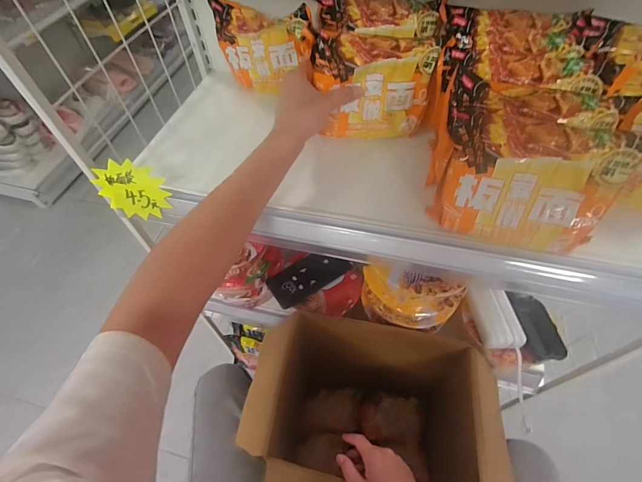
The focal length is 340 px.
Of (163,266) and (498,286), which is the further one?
(498,286)

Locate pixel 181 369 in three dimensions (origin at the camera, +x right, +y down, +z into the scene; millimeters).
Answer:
(-444, 410, 1089)

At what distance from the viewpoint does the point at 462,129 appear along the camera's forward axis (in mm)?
336

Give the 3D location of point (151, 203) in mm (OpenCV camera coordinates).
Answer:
(-225, -49, 454)

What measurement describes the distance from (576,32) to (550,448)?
43.49 inches

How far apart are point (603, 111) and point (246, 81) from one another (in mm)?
488

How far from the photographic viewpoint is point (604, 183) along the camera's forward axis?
0.312 metres

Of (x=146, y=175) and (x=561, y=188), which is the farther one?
(x=146, y=175)

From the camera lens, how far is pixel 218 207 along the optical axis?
0.335 meters

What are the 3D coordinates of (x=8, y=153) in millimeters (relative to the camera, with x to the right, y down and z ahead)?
(-1379, -387, 1511)

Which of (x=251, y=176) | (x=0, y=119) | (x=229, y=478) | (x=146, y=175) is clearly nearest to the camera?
(x=251, y=176)

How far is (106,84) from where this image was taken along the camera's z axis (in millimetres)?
1801

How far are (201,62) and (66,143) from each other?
1.031 feet

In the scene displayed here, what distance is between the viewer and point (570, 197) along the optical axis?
0.327 m

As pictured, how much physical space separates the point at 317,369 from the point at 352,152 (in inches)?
23.36

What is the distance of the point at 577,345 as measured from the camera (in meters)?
0.580

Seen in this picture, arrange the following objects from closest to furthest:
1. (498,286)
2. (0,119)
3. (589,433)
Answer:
(498,286) → (589,433) → (0,119)

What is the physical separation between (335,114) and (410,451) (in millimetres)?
706

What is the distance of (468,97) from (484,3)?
0.181 metres

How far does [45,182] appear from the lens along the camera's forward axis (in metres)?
1.563

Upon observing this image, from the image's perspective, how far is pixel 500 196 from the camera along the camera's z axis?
1.120 ft

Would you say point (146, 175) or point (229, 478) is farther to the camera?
point (229, 478)

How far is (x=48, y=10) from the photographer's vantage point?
1.584 meters
